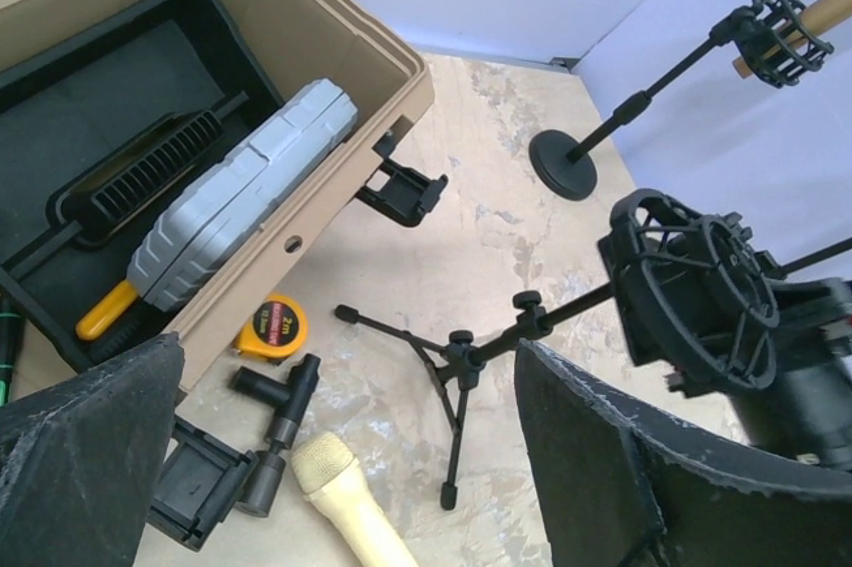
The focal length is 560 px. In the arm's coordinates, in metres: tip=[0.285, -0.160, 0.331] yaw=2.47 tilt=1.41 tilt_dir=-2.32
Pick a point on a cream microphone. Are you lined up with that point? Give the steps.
Cream microphone: at (330, 476)
Spot straight below the gripper: (217, 471)
Offset right in the image ≈ 0.099 m
Offset up in the image ≈ 0.022 m
Image right, in the arm's axes = (cos(yaw), sin(yaw)) = (cos(2.47), sin(2.47)) = (-0.783, 0.622)
Image up, in the arm's axes = (-sin(yaw), cos(yaw)) = (-0.622, -0.783)
Move = offset right × image right + offset up × image up = 0.099 × (-0.783, 0.622) + 0.022 × (-0.622, -0.783) = (-0.091, 0.044) m
New position = tip + move = (0.285, -0.160) + (-0.091, 0.044) = (0.194, -0.116) m
Length of the move = √((-0.091)² + 0.044²) = 0.101 m
Lined up (within 0.02 m)? 0.101 ≥ 0.02, so no
